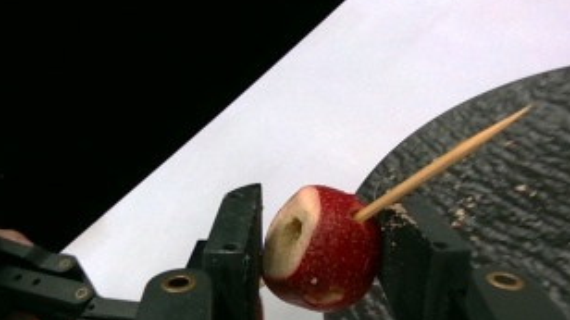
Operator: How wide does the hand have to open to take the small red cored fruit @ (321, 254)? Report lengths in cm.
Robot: Around 2.8 centimeters.
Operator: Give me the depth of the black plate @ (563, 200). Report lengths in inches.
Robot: Around 6.8 inches.
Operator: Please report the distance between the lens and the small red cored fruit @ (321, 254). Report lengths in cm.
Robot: Around 8.6 centimeters.
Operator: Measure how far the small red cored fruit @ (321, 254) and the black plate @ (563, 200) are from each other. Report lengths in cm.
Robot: Around 14.1 centimeters.
